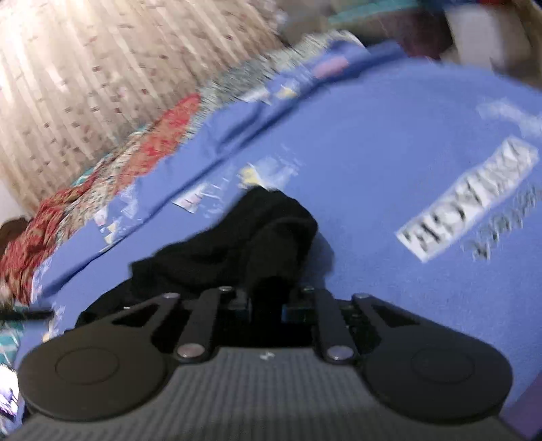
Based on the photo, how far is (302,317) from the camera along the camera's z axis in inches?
3.55

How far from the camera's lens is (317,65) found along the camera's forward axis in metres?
0.50

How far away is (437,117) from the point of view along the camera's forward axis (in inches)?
8.94

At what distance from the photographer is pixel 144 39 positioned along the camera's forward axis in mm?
1025

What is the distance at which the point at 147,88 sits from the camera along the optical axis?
1.19 metres

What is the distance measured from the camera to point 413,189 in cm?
18.9

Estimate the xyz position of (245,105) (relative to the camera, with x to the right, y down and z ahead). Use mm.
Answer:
(-54, -293, 593)

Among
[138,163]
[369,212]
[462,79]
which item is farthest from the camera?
[138,163]

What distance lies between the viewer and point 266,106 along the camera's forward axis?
1.876 ft

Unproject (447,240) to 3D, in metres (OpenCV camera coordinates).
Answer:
(0.129, 0.013, 0.147)

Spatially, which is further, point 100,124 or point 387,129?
point 100,124

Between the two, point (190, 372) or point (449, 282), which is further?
point (449, 282)

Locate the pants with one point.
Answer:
(257,231)

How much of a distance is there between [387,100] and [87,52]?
1591mm

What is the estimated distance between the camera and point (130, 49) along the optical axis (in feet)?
3.37

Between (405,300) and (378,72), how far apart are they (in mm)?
477

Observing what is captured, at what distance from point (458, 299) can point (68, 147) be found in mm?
1791

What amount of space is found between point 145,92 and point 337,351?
154.3cm
